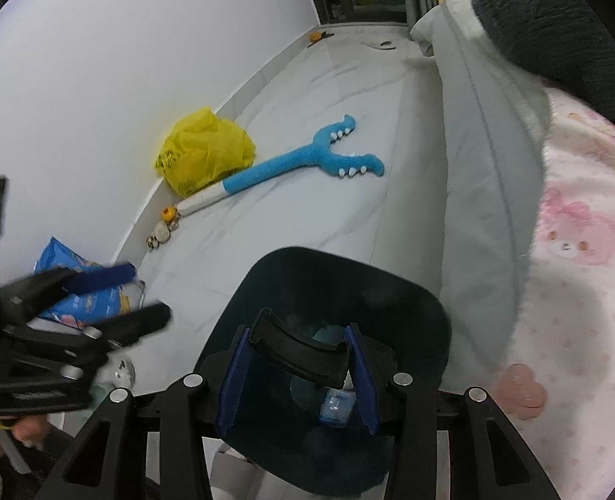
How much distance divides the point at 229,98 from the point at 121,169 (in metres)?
0.587

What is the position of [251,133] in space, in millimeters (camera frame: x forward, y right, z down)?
(926, -212, -455)

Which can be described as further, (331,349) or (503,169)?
(503,169)

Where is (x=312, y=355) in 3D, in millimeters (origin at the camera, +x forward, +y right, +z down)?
(113, 3, 49)

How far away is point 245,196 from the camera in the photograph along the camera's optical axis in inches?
29.68

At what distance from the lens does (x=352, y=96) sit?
0.905 metres

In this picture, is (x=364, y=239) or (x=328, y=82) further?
(x=328, y=82)

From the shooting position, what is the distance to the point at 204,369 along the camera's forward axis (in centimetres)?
8.0

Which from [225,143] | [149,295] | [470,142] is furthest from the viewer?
[225,143]

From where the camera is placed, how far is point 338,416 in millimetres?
394

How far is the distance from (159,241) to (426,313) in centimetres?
80.3

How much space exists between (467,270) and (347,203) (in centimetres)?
47.8

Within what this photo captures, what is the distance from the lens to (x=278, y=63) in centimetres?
119.6

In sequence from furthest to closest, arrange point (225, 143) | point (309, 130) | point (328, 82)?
point (328, 82) > point (309, 130) > point (225, 143)

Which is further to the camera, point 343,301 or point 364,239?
point 364,239

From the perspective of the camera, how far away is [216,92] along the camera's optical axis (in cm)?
89.9

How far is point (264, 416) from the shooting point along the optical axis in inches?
12.72

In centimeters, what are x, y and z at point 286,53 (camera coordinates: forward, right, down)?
(122.8, -11.3, -117.9)

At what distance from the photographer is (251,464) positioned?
36.8 centimetres

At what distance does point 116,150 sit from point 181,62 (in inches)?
16.43

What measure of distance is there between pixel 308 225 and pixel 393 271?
0.780 ft

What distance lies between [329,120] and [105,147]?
0.752 m

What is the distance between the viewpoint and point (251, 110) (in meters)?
1.036
